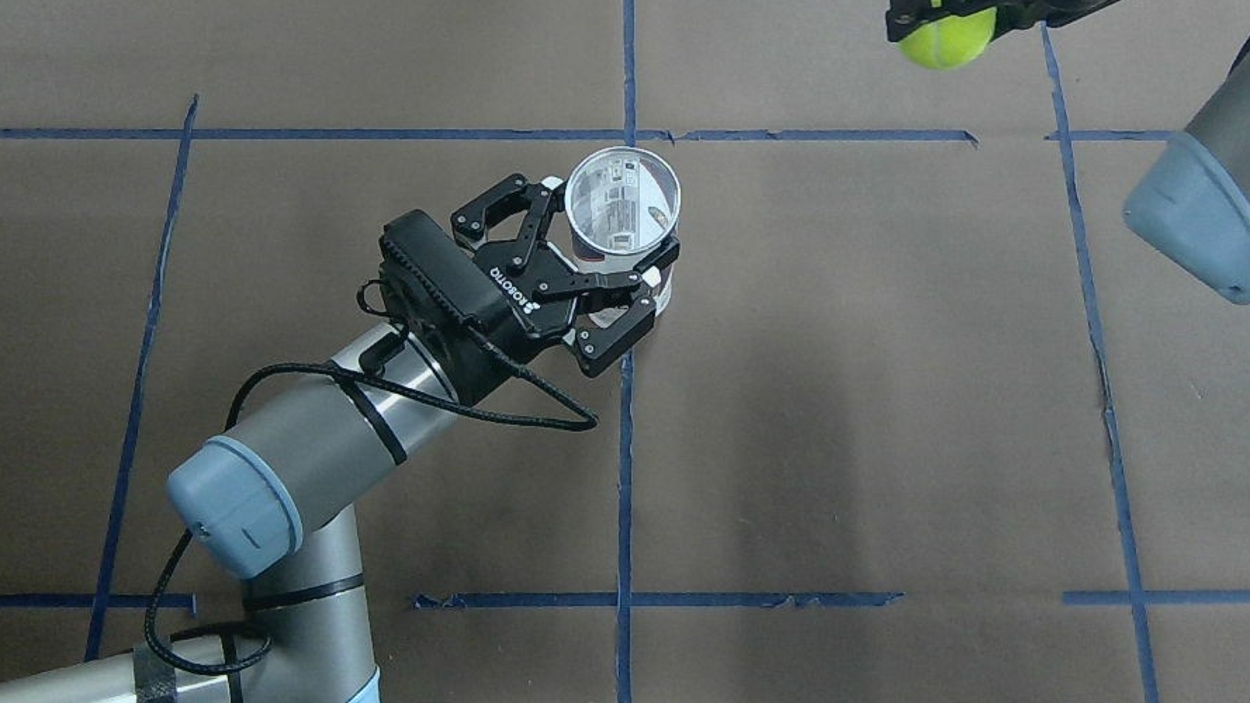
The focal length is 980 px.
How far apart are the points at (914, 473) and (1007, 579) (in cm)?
10.4
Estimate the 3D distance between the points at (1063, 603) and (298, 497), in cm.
57.4
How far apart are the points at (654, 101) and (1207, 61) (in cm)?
52.6
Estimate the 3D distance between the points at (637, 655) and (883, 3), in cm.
62.6
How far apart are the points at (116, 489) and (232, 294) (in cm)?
17.7
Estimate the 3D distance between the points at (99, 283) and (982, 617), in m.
0.776
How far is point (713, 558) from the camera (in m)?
0.766
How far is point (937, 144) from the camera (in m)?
0.897
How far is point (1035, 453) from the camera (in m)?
0.796
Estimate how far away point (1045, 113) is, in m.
0.904
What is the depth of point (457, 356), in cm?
55.2
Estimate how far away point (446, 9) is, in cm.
94.2
